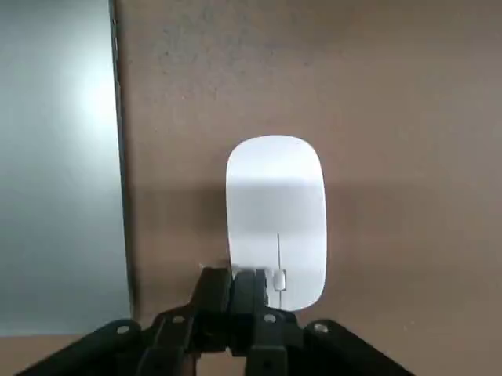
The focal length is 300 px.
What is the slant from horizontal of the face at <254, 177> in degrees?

5

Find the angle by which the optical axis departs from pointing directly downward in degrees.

6

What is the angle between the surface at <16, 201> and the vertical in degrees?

89

